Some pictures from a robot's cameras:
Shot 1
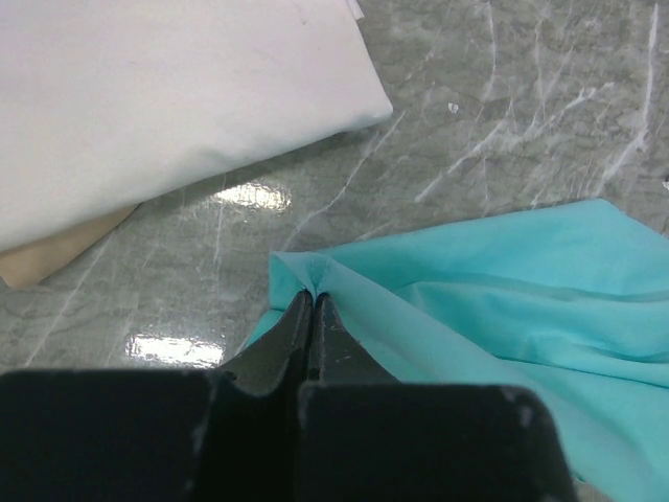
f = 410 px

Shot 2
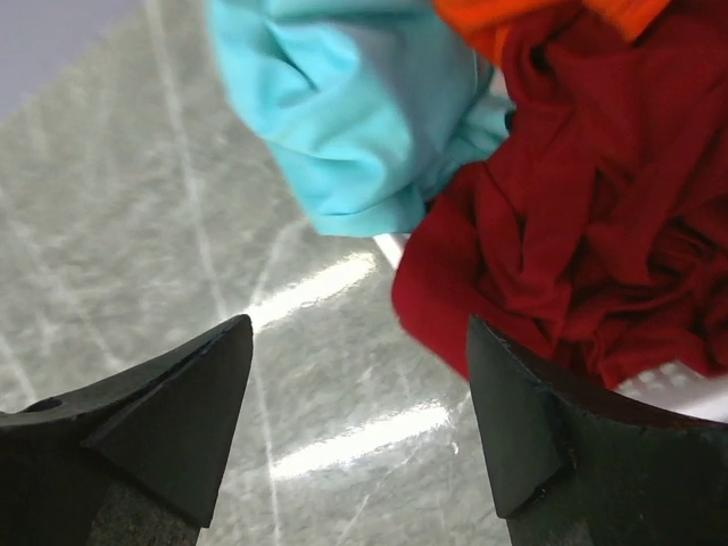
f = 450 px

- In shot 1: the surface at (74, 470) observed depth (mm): 29
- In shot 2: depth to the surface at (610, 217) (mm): 210
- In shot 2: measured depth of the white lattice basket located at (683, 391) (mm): 215
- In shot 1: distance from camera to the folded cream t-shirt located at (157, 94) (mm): 188
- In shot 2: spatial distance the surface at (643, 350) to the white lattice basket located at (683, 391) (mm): 27
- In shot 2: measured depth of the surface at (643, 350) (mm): 216
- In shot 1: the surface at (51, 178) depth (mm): 185
